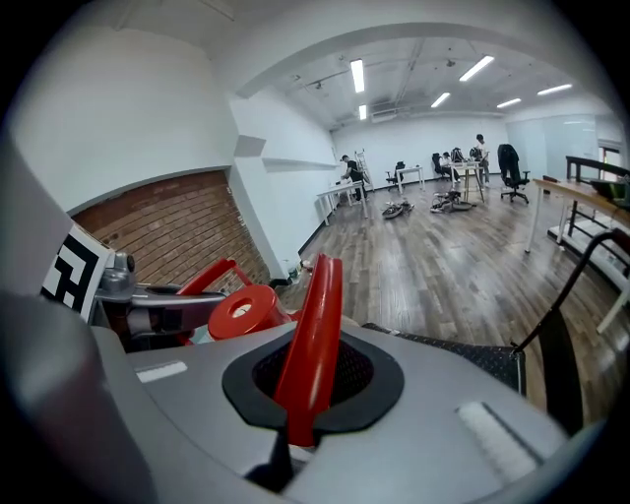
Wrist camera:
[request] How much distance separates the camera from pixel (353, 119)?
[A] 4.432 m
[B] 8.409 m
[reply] [A]
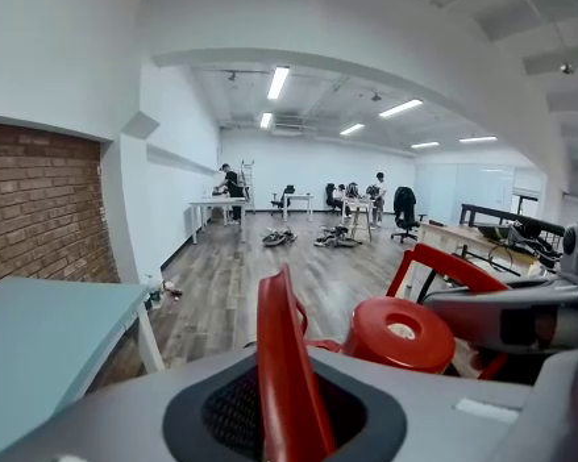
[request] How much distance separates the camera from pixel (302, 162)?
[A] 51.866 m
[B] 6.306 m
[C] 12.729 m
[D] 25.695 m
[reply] [B]
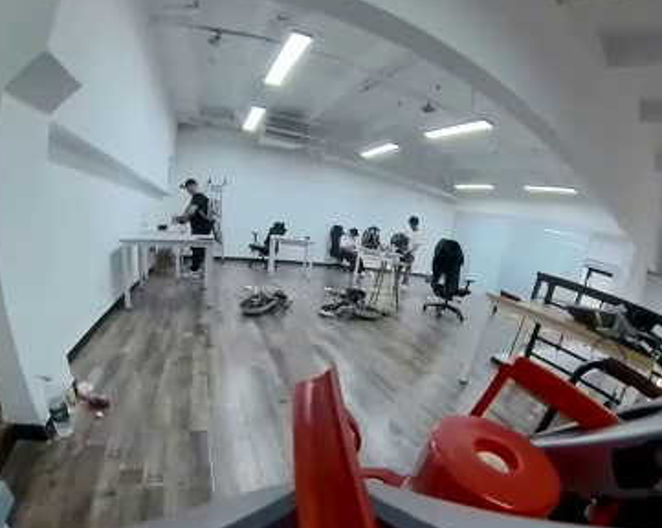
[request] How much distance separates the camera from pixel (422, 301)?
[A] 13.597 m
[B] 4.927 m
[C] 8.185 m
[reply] [B]
